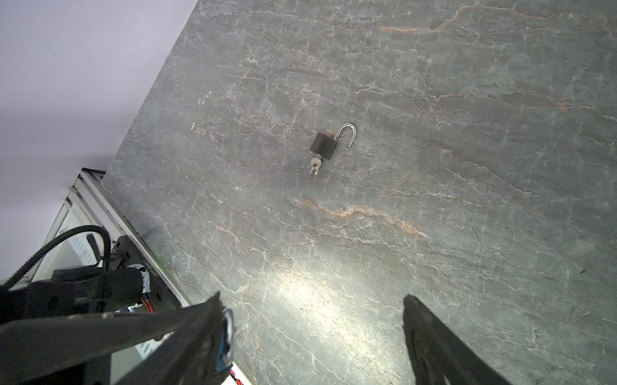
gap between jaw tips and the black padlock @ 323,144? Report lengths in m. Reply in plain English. I estimate 0.245 m.
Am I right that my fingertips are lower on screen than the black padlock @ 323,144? Yes.
